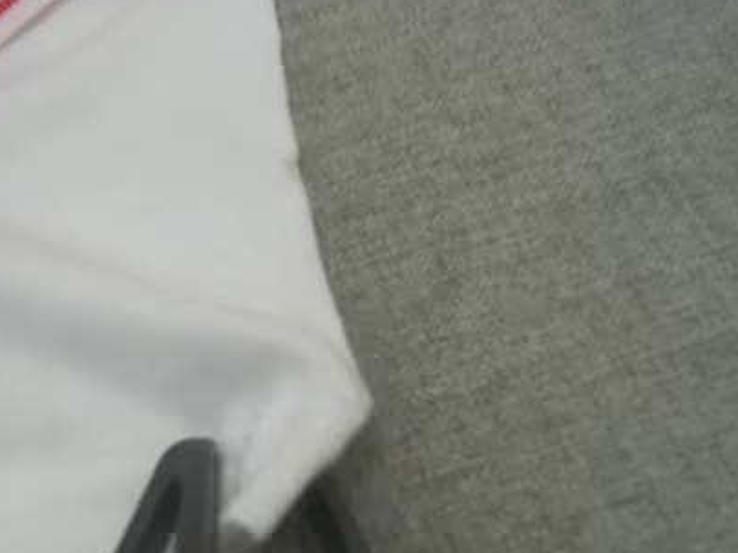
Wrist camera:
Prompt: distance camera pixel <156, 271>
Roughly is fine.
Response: 4 inches

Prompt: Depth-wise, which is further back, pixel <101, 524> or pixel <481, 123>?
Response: pixel <481, 123>

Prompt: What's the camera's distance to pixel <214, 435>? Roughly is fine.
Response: 4 inches

